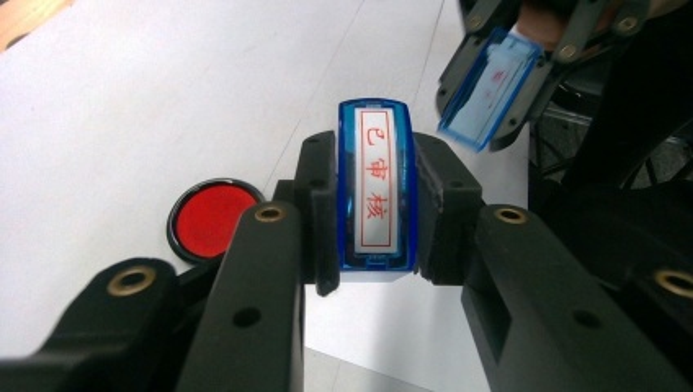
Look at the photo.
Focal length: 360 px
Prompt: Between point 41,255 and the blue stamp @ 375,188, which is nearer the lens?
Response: blue stamp @ 375,188

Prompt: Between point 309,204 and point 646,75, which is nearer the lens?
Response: point 309,204

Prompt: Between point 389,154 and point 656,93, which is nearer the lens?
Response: point 389,154

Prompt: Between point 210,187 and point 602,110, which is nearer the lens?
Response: point 210,187

